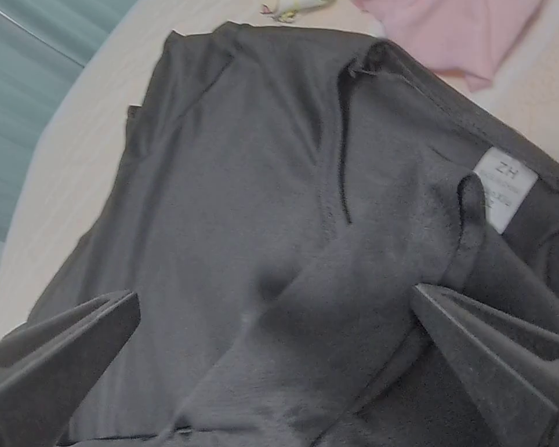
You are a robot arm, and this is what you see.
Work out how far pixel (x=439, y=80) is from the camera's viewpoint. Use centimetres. The camera is 10.9cm from pixel (x=439, y=80).
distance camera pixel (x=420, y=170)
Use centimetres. I'd say 10.8cm.
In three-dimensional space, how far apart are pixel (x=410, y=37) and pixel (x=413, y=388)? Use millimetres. I get 138mm.
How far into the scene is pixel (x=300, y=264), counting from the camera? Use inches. I'd say 5.2in.
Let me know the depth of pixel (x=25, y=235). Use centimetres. 56.5cm.
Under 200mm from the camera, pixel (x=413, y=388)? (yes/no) yes
